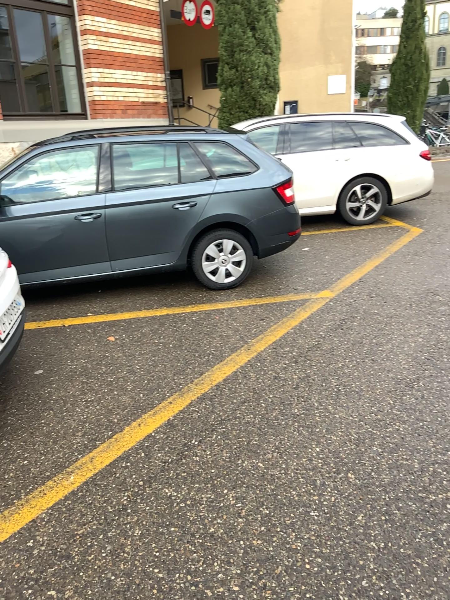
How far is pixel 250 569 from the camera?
5.98 feet

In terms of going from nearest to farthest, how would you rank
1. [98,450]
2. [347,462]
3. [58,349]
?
[347,462], [98,450], [58,349]

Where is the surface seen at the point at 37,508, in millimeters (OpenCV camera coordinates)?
(-800, 923, 2139)

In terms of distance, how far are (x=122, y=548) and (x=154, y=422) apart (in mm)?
810

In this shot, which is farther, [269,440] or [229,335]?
[229,335]

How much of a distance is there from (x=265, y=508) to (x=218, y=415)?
29.3 inches

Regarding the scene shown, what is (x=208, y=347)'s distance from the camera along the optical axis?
359 centimetres

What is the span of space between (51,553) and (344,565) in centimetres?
111

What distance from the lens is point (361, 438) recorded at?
2.52 metres

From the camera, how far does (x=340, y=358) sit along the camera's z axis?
3.34 meters

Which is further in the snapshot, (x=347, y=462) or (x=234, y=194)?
(x=234, y=194)

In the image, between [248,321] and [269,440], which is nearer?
[269,440]

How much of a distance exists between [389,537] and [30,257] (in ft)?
11.5

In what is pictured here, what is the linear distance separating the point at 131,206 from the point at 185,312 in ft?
3.41

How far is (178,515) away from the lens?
81.7 inches

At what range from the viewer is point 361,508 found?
207cm

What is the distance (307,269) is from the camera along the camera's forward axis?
4.86m

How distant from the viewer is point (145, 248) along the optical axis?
445cm

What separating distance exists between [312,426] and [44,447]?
4.55 ft

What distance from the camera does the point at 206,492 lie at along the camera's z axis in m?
2.20

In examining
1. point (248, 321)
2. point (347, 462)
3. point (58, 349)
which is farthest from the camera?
point (248, 321)

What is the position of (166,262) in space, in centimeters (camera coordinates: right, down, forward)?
(-52, -28, 452)

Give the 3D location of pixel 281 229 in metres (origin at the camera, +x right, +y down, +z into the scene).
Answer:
(0.55, -0.61, 4.81)
